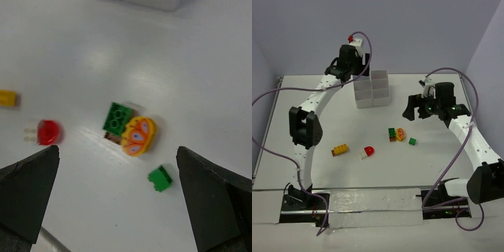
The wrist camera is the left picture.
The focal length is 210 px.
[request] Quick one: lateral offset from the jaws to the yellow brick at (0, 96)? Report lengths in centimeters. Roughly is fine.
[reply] Best guess: 24 cm to the left.
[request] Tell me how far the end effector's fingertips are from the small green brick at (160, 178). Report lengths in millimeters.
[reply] Distance is 171 mm.
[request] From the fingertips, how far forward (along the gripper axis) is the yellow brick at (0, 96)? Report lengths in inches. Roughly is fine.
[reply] I'd say 9 in.
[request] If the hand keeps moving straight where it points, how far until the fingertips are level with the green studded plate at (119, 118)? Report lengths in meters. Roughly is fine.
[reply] Something like 0.13 m.
